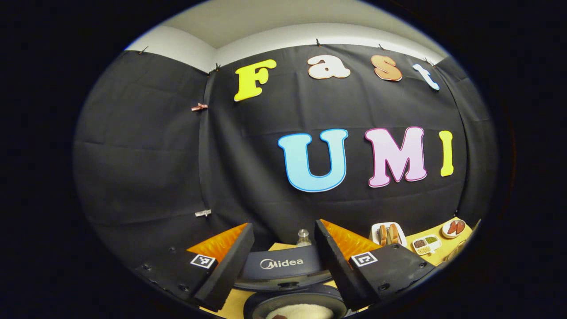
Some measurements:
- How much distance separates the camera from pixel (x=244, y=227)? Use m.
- Somewhere near 0.135 m.
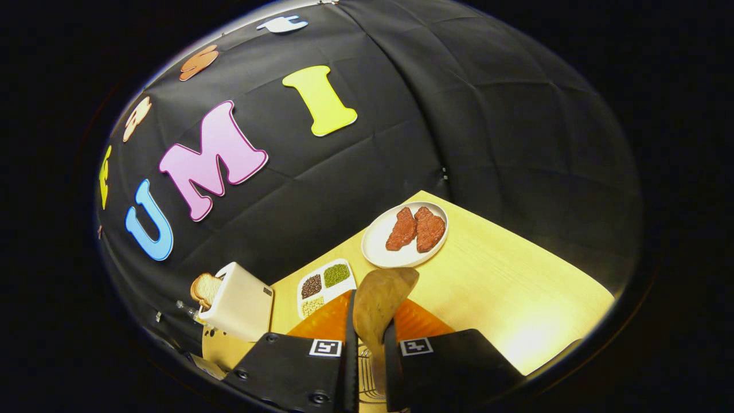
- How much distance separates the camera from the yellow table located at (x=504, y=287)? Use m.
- Somewhere near 0.192 m.
